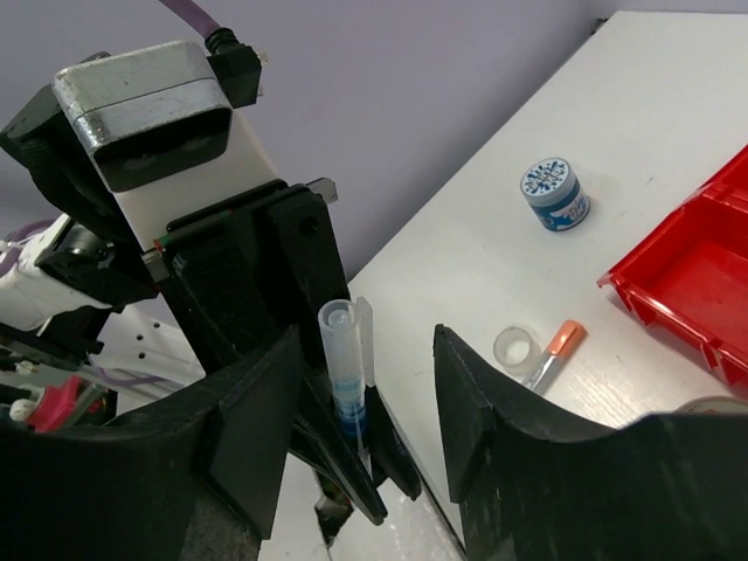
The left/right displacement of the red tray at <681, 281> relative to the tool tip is 12 in to the right.
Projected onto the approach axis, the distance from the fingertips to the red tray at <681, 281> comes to 8 in.
